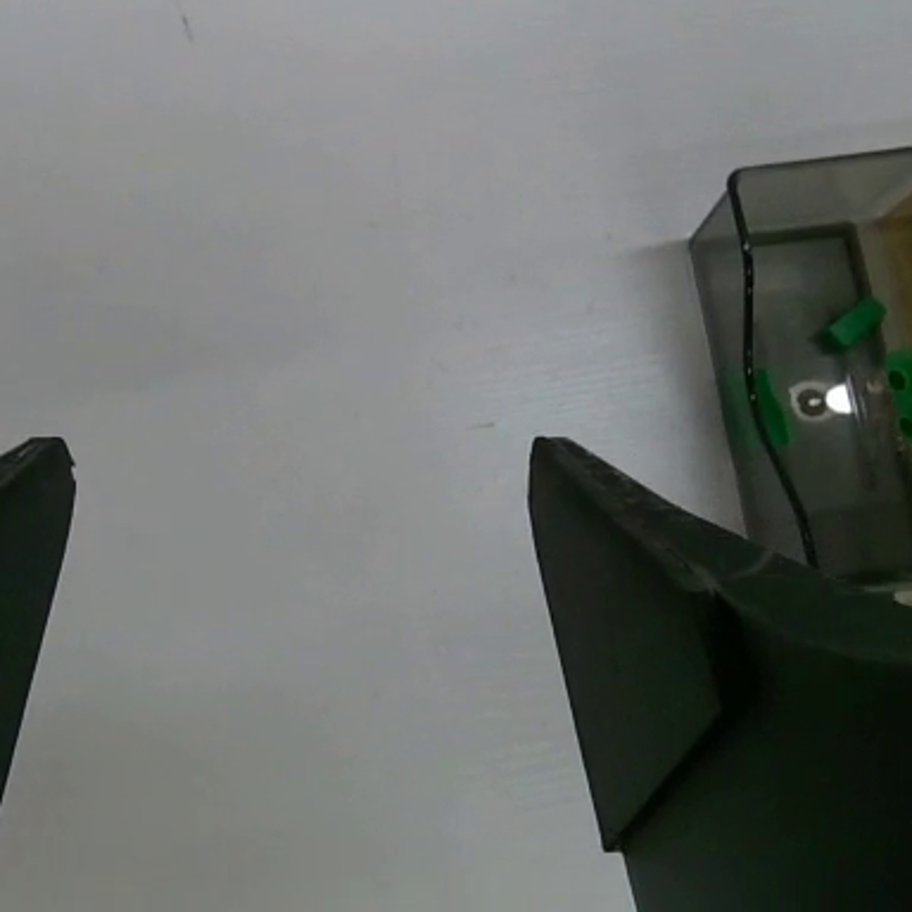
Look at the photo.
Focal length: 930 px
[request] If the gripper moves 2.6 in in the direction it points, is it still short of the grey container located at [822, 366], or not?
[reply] Yes
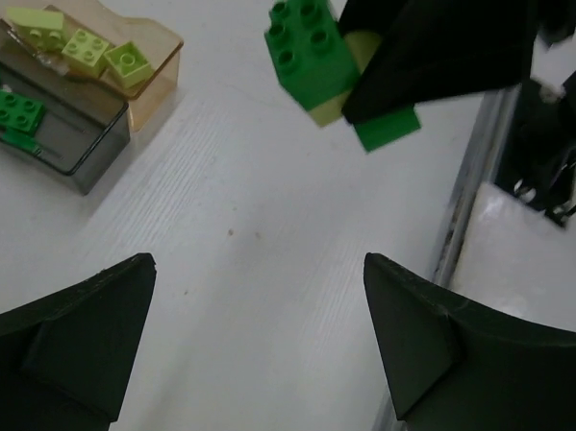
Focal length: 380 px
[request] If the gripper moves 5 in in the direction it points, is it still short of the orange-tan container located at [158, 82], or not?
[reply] Yes
